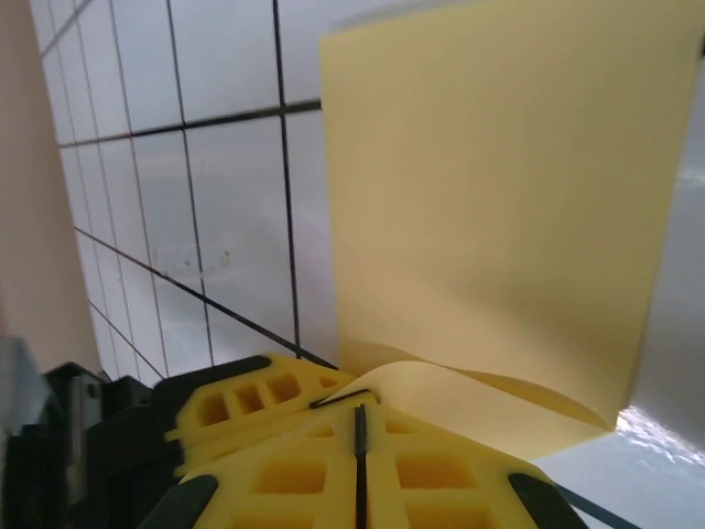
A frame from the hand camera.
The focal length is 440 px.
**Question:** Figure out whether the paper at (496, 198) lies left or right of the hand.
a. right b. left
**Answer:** a.

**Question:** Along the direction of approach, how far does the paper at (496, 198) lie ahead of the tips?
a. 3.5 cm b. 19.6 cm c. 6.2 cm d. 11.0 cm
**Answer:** a.

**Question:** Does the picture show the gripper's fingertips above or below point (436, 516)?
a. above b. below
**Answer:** a.

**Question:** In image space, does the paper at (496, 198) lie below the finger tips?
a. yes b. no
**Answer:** b.

